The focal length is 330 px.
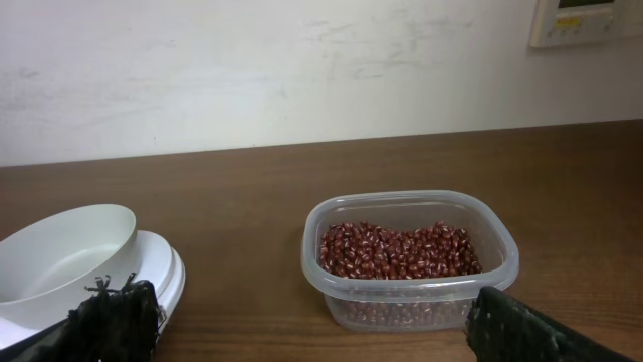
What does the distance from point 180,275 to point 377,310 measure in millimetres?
193

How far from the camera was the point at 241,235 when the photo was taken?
399 mm

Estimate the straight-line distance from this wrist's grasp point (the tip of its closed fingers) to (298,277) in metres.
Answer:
0.246

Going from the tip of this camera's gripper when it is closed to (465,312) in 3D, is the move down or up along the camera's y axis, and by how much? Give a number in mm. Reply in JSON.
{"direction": "down", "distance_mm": 64}

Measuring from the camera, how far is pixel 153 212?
46.4 cm

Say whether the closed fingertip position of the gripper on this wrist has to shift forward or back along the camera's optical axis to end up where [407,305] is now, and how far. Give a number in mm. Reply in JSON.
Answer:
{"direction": "forward", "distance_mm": 142}

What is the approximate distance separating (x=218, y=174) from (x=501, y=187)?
1.411ft

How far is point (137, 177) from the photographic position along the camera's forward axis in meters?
0.566

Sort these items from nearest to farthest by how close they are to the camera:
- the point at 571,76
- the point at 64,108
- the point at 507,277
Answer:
1. the point at 507,277
2. the point at 571,76
3. the point at 64,108

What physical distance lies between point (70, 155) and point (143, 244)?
472 millimetres

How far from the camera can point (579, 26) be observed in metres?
0.500

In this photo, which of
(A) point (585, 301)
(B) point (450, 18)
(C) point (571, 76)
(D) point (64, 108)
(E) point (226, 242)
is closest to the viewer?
(A) point (585, 301)

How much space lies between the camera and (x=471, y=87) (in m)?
0.569

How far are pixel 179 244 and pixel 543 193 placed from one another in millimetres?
462

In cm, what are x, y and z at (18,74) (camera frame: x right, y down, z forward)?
(-53.9, -19.0, 58.1)

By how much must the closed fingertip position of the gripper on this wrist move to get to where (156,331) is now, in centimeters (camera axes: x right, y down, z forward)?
(-4.7, 0.9, 0.0)

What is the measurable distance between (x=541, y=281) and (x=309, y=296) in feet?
0.705

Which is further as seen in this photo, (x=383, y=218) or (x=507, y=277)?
(x=383, y=218)

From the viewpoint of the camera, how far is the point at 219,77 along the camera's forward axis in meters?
0.574

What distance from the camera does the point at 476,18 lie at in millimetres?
516

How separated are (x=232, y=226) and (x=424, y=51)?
16.39 inches

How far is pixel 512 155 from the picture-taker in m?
0.511

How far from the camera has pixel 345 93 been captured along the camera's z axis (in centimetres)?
58.1

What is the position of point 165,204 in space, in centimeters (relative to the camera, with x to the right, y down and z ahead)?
(-22.6, 3.6, 48.0)

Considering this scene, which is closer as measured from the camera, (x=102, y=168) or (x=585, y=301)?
(x=585, y=301)

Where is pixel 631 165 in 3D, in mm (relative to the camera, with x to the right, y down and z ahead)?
(442, -21, 457)

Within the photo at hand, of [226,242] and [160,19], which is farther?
[160,19]
